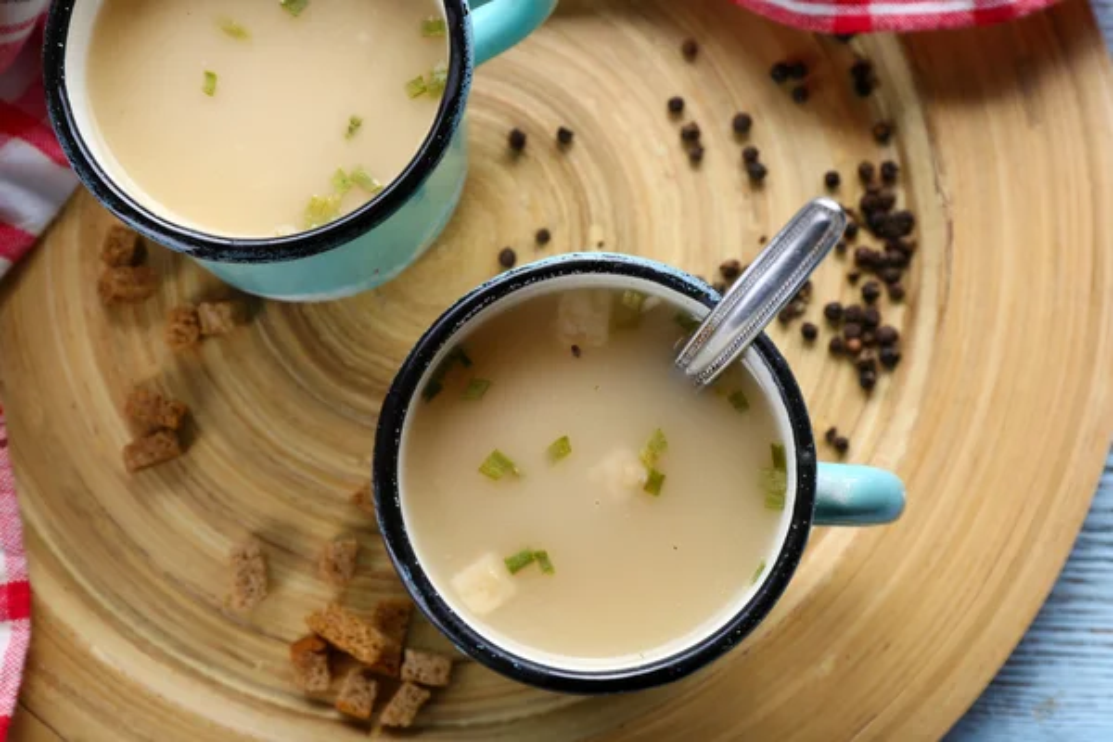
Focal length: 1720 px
What's the camera's distance to the creamy soup at (590, 483)?
A. 174 mm
B. 352 mm
C. 86 mm
D. 711 mm
-> B.
I need the actual distance from the black mug rim at (414, 566) to the mug handle at (857, 496), not the on-screen one.
A. 41 mm
B. 89 mm
-> B.
Do you think the spot at pixel (338, 486) or the black mug rim at (414, 566) is closer to the camera?
A. the spot at pixel (338, 486)
B. the black mug rim at (414, 566)
-> B.
From where this photo was taken, how far away is the crouton at (351, 633)?
A. 390 mm
B. 639 mm
-> A.
